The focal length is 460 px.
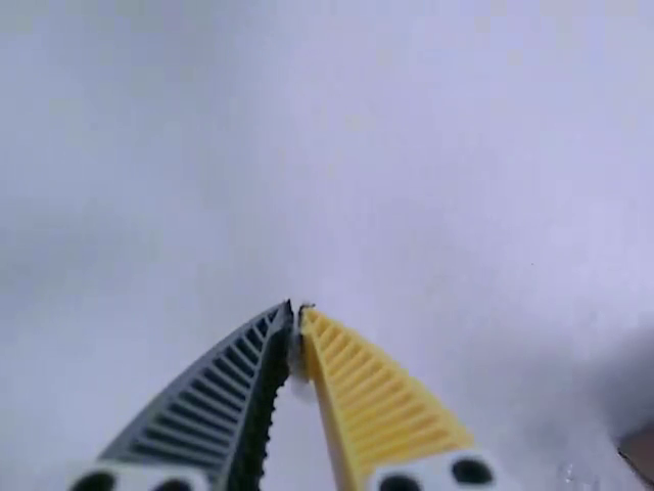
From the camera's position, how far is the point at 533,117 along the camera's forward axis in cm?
19.4

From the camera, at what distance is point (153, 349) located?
0.745 feet

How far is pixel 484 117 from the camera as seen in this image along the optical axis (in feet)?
0.636

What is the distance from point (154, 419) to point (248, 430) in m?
0.018

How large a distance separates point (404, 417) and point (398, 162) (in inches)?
5.11

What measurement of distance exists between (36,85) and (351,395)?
7.45 inches

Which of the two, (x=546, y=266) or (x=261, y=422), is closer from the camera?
(x=261, y=422)

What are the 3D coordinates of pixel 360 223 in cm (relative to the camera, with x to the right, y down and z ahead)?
(1.9, -0.9, 20.8)

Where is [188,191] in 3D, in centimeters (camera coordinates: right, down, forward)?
(-5.8, -2.3, 20.7)

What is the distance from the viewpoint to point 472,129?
0.642 ft

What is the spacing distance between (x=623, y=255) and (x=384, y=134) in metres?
0.122

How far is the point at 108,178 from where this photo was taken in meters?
0.207

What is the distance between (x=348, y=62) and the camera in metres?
0.190

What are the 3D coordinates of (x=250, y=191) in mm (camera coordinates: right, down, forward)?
(-30, -23, 206)

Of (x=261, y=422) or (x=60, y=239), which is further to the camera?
(x=60, y=239)

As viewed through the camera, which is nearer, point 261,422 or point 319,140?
point 261,422

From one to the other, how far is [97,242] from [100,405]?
86 mm

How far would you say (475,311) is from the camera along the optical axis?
0.218 meters

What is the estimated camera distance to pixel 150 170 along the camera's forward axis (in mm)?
205

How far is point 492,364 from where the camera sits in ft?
0.740

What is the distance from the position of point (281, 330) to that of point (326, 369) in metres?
0.018
